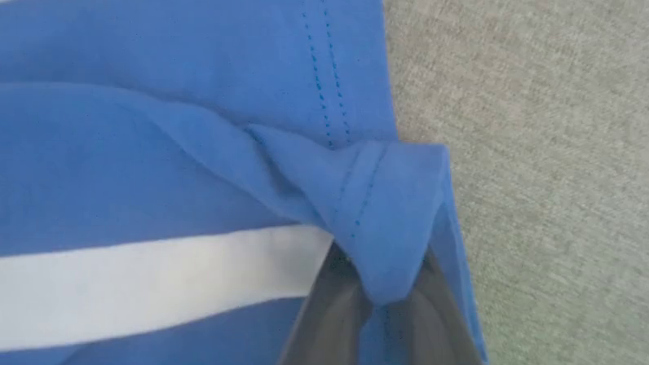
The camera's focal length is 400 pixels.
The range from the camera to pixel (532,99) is 11 centimeters.
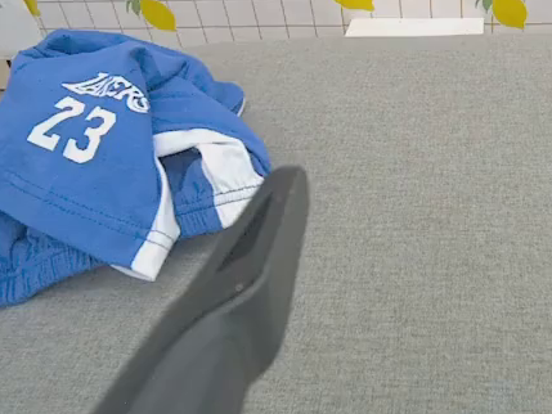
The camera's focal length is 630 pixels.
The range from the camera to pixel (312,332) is 28 centimeters.
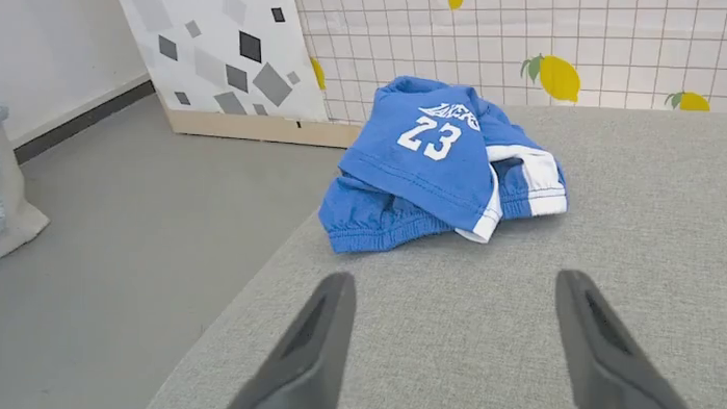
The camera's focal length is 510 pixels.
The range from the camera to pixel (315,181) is 125 centimeters.
